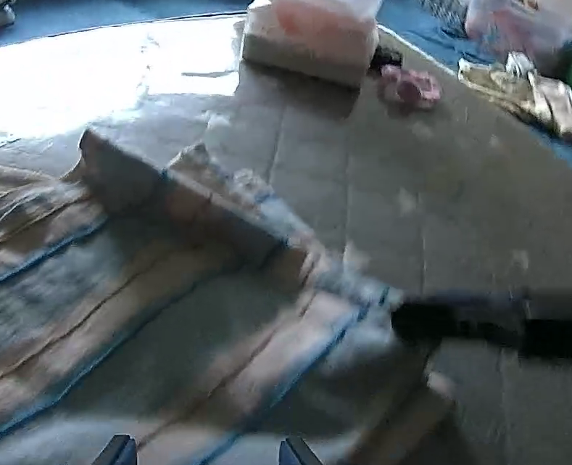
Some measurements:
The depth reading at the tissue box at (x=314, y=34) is 49.0 cm.
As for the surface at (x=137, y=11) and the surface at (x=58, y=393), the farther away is the surface at (x=137, y=11).
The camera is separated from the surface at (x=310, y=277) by 26.2 cm.
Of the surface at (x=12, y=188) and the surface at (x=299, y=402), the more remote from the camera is the surface at (x=12, y=188).
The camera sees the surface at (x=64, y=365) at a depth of 20.1 cm.
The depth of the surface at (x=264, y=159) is 38.4 cm.
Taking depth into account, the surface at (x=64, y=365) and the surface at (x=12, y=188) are 16.2 cm apart.
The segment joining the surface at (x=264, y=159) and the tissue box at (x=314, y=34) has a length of 17.9 cm.
